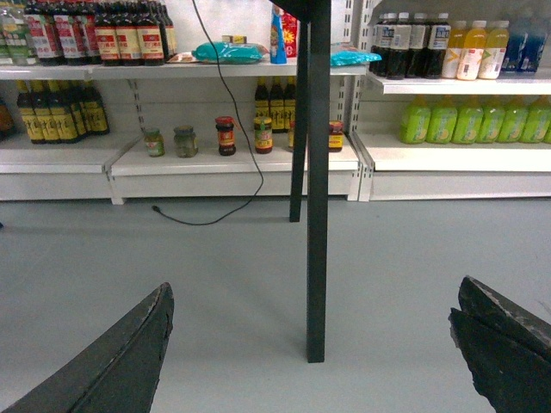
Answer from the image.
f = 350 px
1. Estimate the camera's range to the point at (373,369).
0.73 metres
2. Say the depth of the point at (421,46).
1.22 metres
3. Distance of the checkout leg at (318,172) from the lens?
0.64 metres
4. What is the depth value of the point at (448,112)?
1.35 metres
5. How far away from the viewer does the point at (340,112) sit?
1.57 metres
